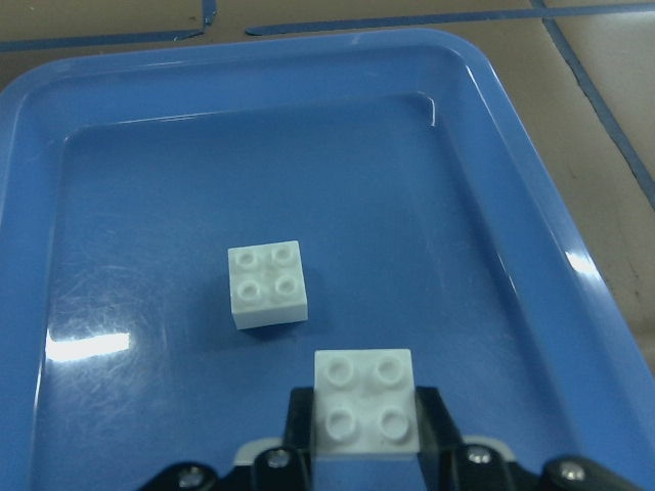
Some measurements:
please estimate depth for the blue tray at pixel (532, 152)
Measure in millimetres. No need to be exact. Roughly 235 millimeters.
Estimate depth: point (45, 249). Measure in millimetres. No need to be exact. It's 229 millimeters away.
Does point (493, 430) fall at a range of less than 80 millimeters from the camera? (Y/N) N
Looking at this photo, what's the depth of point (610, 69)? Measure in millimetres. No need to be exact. Estimated at 316 millimeters.
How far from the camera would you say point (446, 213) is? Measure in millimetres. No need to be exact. About 252 millimeters from the camera.
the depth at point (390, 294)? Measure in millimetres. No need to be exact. Roughly 227 millimeters.
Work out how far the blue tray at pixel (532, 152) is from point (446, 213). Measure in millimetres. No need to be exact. About 51 millimeters, straight-line.
